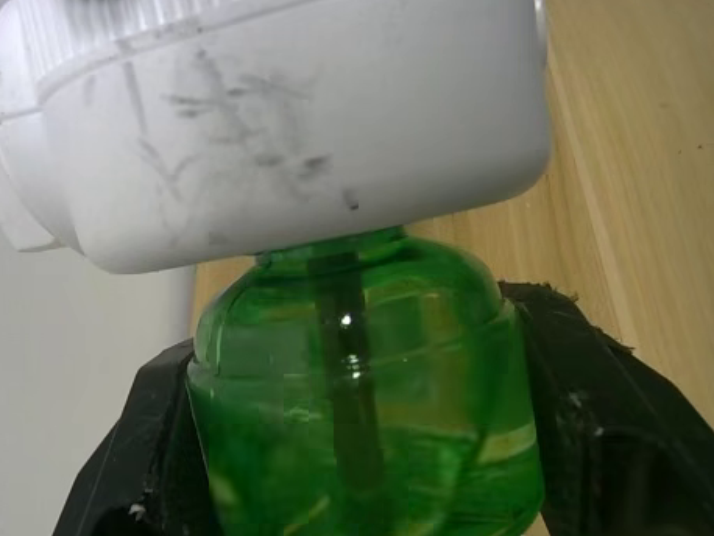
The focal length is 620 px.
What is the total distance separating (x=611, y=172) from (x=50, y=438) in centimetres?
23.4

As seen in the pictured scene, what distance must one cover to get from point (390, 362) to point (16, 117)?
0.047 meters

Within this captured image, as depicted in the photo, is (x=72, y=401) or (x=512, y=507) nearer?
(x=512, y=507)

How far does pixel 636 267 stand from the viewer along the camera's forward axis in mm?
215

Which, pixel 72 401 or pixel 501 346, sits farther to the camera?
pixel 72 401

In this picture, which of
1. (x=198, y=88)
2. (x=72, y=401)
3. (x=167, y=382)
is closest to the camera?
(x=198, y=88)

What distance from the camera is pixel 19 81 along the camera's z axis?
6.2 cm

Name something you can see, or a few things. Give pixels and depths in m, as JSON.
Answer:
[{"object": "green bottle", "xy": [362, 394], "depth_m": 0.067}]

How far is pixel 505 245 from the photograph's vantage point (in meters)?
0.239

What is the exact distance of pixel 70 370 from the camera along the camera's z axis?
0.778ft

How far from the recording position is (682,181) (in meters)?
0.225

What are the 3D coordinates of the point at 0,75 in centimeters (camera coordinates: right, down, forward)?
(-3.7, -2.0, 6.2)

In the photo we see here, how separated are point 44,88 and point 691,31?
10.55 inches

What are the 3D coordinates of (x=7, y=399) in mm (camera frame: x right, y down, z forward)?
(-125, 47, 209)

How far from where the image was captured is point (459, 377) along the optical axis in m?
0.070

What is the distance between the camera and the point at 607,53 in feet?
0.883

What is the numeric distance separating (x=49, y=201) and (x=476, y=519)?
0.197ft

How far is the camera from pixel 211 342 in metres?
0.073
